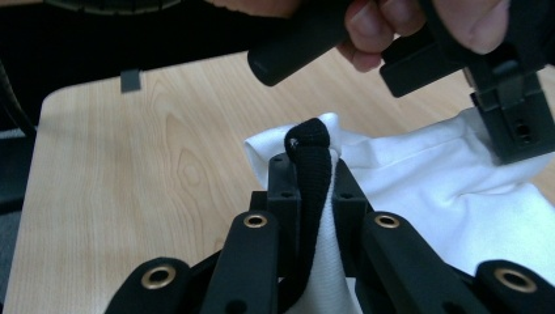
depth of the spot at pixel (372, 15)
(in cm) Round it. Format: JSON
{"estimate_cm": 12}
Is the camera closer to the spot at pixel (310, 140) than to the spot at pixel (187, 68)? Format: JSON
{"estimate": true}
Which is at a greater distance from the camera, the spot at pixel (115, 89) or the spot at pixel (26, 251)? Format: JSON
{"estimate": "spot at pixel (115, 89)"}
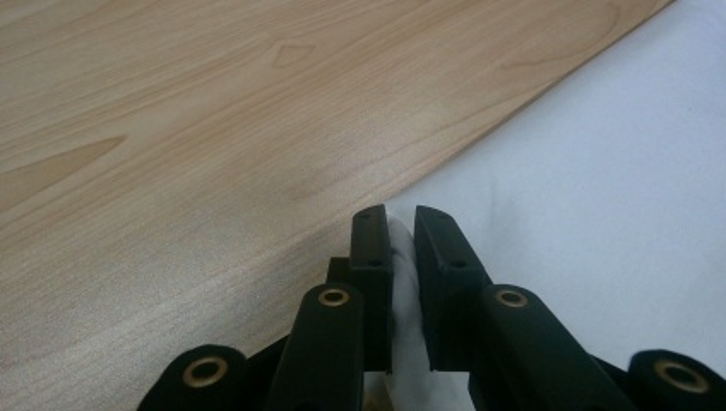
depth of the spot at pixel (309, 108)
(in cm) Round it. Format: JSON
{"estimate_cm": 15}
Is the camera closer to the spot at pixel (120, 278) than to the spot at pixel (375, 33)? Format: JSON
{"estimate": true}
Which is at a greater distance from the camera, the spot at pixel (649, 26) or the spot at pixel (213, 247)? Format: JSON
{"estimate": "spot at pixel (649, 26)"}
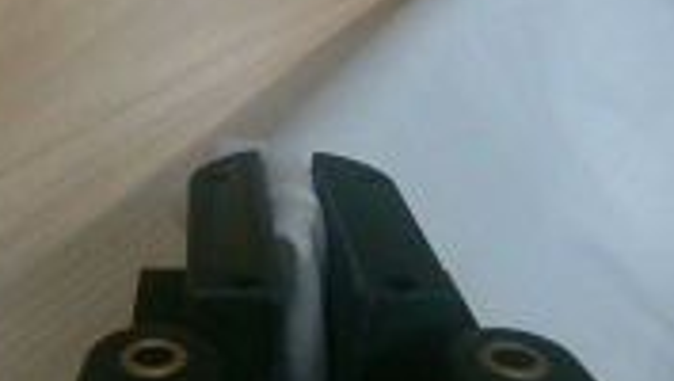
depth of the spot at pixel (329, 173)
(in cm) Round it. Format: JSON
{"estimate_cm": 10}
Is the camera closer to the spot at pixel (363, 329) than to the spot at pixel (70, 375)? Format: JSON
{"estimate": true}
Which is at a greater distance from the camera, the spot at pixel (226, 131) or the spot at pixel (173, 333)? Format: JSON
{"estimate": "spot at pixel (226, 131)"}
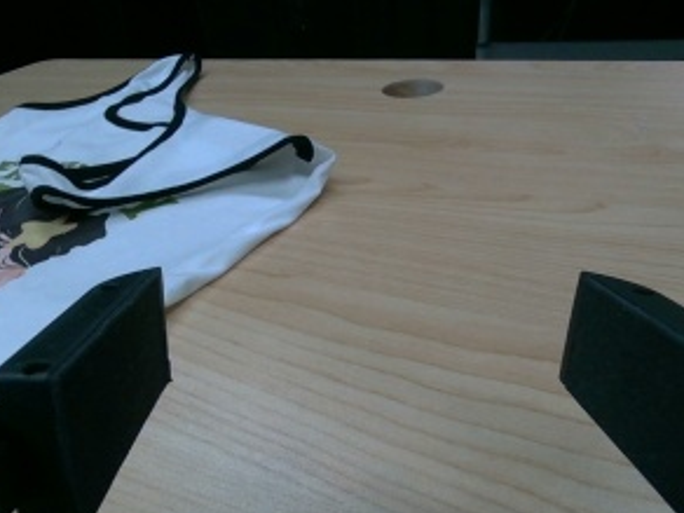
depth of the spot at pixel (563, 108)
(in cm) Round it. Format: JSON
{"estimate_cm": 35}
Is the camera closer to the spot at pixel (551, 326) than to the spot at pixel (197, 8)? Format: JSON
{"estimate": true}
Which is at a greater distance from the camera, the spot at pixel (298, 76) or the spot at pixel (373, 244)? Format: JSON
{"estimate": "spot at pixel (298, 76)"}
